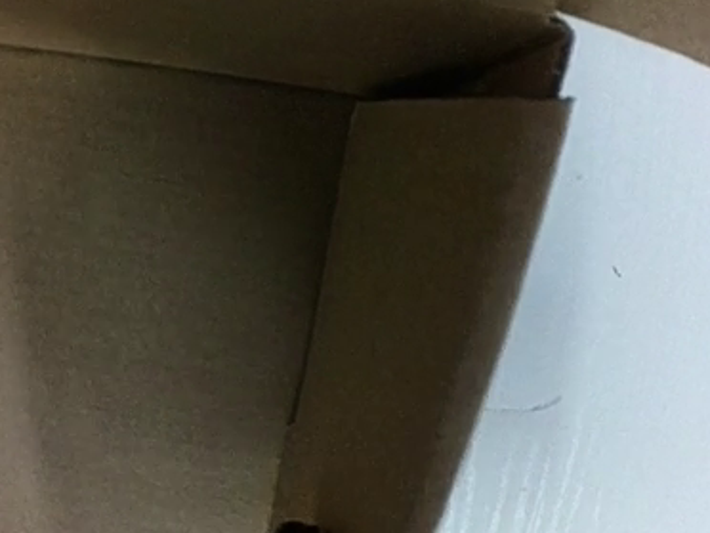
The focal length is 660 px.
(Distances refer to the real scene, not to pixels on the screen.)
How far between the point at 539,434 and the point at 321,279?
0.056m

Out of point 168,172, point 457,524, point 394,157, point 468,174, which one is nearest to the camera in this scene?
point 468,174

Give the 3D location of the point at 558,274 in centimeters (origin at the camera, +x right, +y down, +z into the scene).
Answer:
(3.9, 0.2, 12.2)

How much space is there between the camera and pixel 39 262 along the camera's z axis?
0.112 m

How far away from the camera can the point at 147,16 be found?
8.9cm

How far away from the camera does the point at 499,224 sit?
2.47 inches

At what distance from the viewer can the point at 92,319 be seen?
0.115m

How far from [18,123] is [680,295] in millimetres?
134

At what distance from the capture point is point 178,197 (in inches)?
4.41

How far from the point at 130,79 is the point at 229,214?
0.030m

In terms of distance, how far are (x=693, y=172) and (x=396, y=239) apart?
74 mm

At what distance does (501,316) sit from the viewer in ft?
0.210

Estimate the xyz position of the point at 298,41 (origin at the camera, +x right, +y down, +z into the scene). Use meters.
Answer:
(-0.008, -0.033, 0.093)

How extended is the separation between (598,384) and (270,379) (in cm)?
6.6

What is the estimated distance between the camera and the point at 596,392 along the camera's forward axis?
0.128 meters

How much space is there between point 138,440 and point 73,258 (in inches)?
1.47

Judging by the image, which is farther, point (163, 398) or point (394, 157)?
point (163, 398)

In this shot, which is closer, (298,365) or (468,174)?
(468,174)

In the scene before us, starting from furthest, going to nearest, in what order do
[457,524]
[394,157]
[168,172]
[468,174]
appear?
[457,524] → [168,172] → [394,157] → [468,174]

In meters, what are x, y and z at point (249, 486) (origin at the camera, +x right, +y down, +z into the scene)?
(-0.021, 0.044, 0.125)

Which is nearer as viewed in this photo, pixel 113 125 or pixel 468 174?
pixel 468 174

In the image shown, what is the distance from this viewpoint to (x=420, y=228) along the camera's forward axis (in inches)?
3.12

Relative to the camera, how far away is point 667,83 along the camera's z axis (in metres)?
0.116
